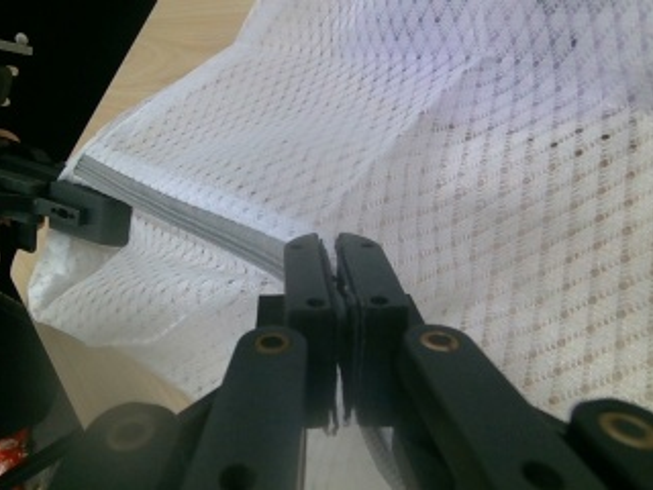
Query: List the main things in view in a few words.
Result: White mesh item, black grippers, wooden surface
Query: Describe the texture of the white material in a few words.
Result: Open mesh with small holes
Query: Between the surface at (92,446) and the bag seen at (519,205), what's the distance, in cm? Format: JSON
Result: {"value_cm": 13.7}
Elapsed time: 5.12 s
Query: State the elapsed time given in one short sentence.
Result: The elapsed time is 5.12 s.
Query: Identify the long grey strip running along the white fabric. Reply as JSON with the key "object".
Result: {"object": "zipper"}
